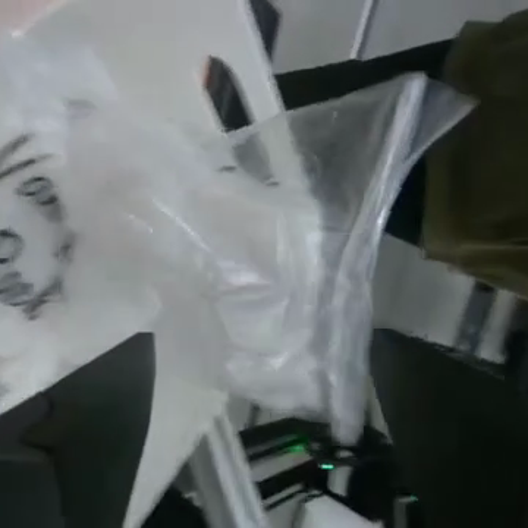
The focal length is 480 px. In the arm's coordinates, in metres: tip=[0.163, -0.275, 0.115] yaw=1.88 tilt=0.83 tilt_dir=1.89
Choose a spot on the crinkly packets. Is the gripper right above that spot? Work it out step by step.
Crinkly packets: pixel (33, 279)
Going straight down, the gripper lands at: (36, 252)
Gap right in the image ≈ -0.003 m
Gap up in the image ≈ -0.010 m
Image right, in the arm's axes = (cos(yaw), sin(yaw)) = (cos(1.88), sin(1.88)) = (-0.304, 0.953)
Image up, in the arm's axes = (-sin(yaw), cos(yaw)) = (-0.953, -0.304)
Move = gap right × image right + gap up × image up = -0.003 × (-0.304, 0.953) + (-0.010) × (-0.953, -0.304) = (0.010, 0.000) m
New position = tip + move = (0.163, -0.275) + (0.010, 0.000) = (0.173, -0.275) m
Distance to move = √(0.010² + 0.000²) = 0.010 m
Lined up (within 0.02 m)? 0.010 < 0.02, so yes
